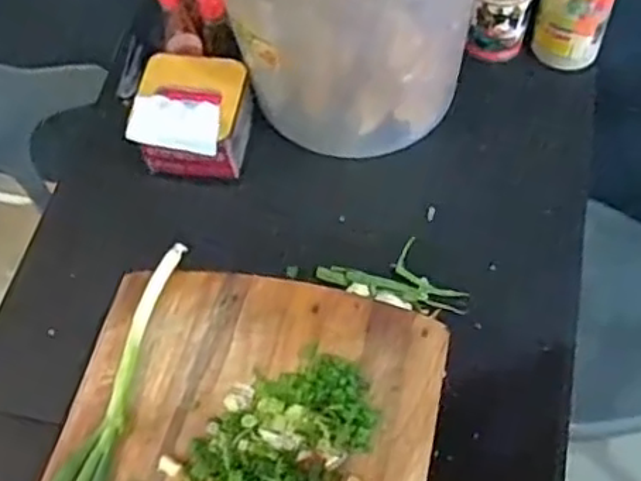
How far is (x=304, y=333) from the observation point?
64.8 centimetres

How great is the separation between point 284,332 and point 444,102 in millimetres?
369

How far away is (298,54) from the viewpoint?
77.9cm

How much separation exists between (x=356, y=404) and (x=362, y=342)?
0.057m

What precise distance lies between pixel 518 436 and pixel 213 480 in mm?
312

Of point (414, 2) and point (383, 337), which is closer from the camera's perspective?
point (383, 337)

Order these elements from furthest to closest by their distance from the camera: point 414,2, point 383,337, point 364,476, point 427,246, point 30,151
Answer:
1. point 30,151
2. point 427,246
3. point 414,2
4. point 383,337
5. point 364,476

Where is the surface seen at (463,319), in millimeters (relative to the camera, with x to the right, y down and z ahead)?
(150, 82, 800)

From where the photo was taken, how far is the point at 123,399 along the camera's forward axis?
62.5 centimetres

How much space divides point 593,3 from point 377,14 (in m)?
0.298

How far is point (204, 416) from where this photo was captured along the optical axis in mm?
620

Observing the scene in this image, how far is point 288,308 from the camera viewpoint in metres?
0.660

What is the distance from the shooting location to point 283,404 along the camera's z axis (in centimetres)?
60.4

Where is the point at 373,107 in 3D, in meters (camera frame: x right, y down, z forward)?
(0.058, -0.139, 0.834)

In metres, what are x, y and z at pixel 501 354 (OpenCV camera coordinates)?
(0.185, 0.116, 0.781)

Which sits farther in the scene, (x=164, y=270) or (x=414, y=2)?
(x=414, y=2)

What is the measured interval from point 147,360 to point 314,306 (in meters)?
0.140

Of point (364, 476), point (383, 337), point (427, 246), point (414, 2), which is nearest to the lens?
point (364, 476)

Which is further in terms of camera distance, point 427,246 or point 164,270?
point 427,246

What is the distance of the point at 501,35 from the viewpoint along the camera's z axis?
942 mm

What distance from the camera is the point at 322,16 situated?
72.2 centimetres

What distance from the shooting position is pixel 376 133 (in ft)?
2.964

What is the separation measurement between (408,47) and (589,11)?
245 mm
